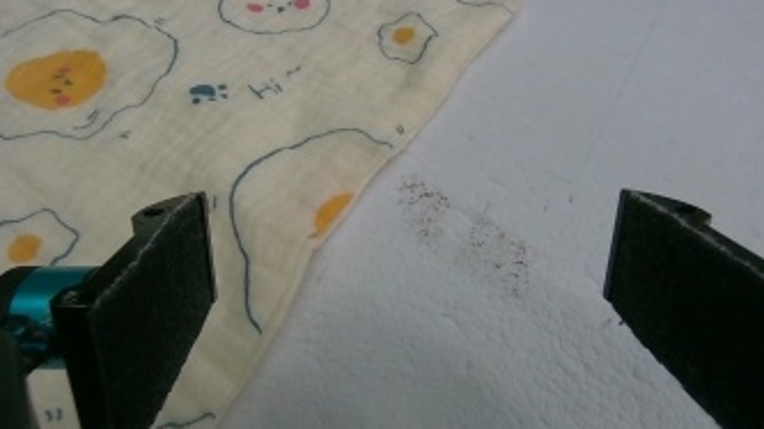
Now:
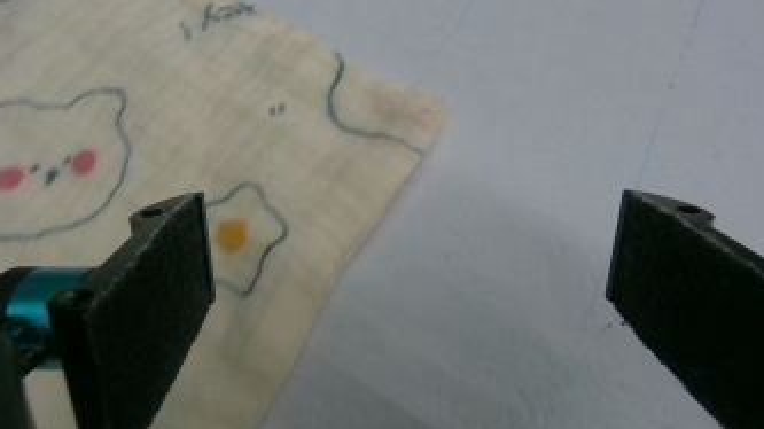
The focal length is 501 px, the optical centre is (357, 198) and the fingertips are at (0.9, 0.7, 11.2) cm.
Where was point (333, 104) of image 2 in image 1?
out of view
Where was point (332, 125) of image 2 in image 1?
[452, 0]
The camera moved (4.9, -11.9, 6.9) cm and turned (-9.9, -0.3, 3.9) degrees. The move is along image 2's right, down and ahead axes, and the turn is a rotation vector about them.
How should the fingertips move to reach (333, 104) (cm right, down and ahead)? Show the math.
Match in image 1: out of view, so can't triangulate
Depth by eye ≈ 15.8 cm
Right of the camera = (x - centre x) × depth / focal length = (333 - 357) × 15.8 / 501 = -0.8 cm
Down from the camera = (y - centre y) × depth / focal length = (104 - 198) × 15.8 / 501 = -3.0 cm
From the fingertips = (right, down, depth) - fingertips = (-0.8, -3.0, 15.8) - (0.9, 0.7, 11.2) = (-1.7, -3.7, 4.6) cm
If I closed now, would that point be between the fingertips? no
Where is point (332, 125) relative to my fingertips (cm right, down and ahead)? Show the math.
Match in image 1: (452, 0)
Lens distortion: small
With the camera's turn undone = (452, 0) rotated by (9.9, 0.3, -3.9) degrees = (445, -116)
Shift in y = -116 - 125 = -241 px
Pixels from centre = -116 - 198 = -314 px
Depth = (focal length × move down - pixels from centre × move ahead) / shift = (501 × (-11.9) - (-314) × 6.9) / (-241) = (-5961.9 - (-2166.6)) / (-241) = -3795.3 / (-241) = 15.7 cm
Right of the camera = (x - centre x) × depth / focal length = (332 - 357) × 15.7 / 501 = -0.8 cm
Down from the camera = (y - centre y) × depth / focal length = (125 - 198) × 15.7 / 501 = -2.3 cm
From the fingertips = (right, down, depth) - fingertips = (-0.8, -2.3, 15.7) - (0.9, 0.7, 11.2) = (-1.7, -3.0, 4.5) cm
If I closed now, would that point be between the fingertips? no
